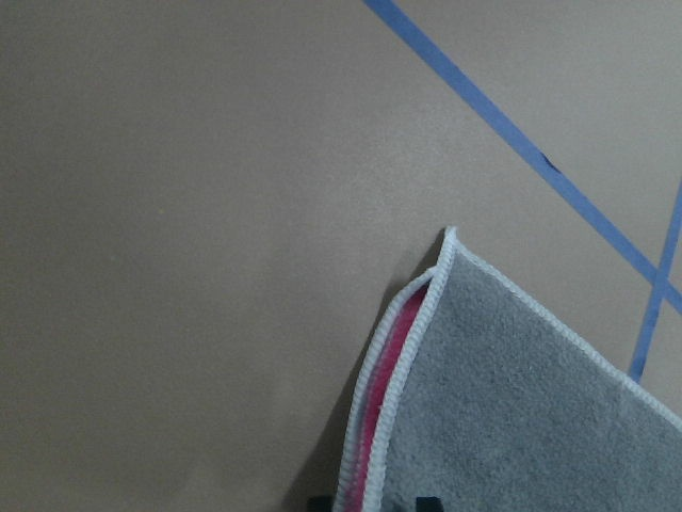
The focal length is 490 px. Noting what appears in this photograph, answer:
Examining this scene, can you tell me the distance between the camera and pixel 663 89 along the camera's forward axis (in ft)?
0.920

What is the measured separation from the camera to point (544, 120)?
0.231 metres

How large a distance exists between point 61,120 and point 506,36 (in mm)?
187

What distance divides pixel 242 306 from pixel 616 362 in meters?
0.184

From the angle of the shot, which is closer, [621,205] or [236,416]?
[236,416]

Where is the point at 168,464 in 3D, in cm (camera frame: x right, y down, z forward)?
(-5.0, 6.0, 14.3)

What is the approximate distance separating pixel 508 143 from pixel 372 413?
0.430ft

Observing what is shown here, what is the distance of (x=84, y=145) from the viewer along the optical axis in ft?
0.461

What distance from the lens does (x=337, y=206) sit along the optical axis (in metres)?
0.176

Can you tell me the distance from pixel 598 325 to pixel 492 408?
78 millimetres

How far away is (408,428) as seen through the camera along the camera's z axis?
17.5 cm

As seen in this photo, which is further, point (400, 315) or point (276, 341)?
point (400, 315)

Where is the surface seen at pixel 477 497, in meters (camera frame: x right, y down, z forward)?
(0.051, 0.089, 0.184)

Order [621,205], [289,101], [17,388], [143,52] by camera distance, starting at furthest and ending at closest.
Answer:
[621,205]
[289,101]
[143,52]
[17,388]

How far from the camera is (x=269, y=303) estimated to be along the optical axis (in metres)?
0.161

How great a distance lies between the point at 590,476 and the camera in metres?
0.214

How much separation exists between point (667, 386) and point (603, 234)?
8.8 centimetres

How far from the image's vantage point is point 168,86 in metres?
0.153

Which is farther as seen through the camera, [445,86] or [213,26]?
[445,86]

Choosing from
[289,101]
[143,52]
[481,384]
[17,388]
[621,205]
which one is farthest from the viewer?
[621,205]

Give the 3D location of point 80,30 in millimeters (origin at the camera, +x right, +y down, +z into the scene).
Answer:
(-75, -66, 143)

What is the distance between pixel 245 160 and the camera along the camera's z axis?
0.162 metres

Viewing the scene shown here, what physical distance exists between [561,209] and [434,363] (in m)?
0.102
